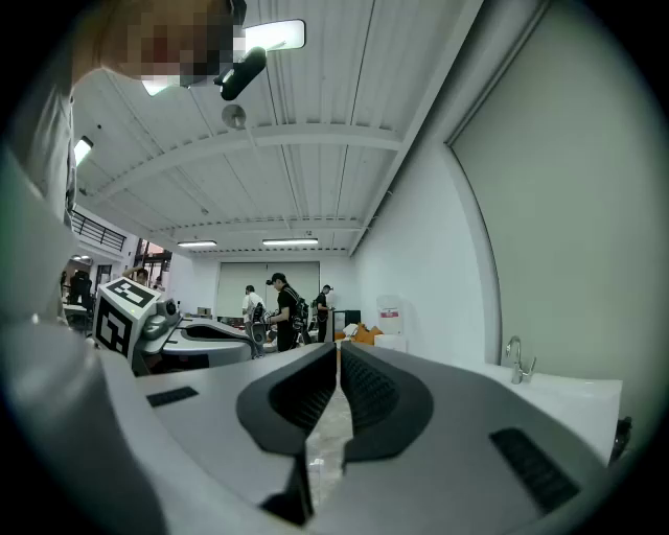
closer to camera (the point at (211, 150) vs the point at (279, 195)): the point at (211, 150)
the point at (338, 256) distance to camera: 4.77 m
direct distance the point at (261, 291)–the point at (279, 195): 3.23 m
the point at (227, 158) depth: 1.51 m
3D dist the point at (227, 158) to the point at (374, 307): 3.32 m
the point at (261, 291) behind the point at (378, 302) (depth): 2.74 m
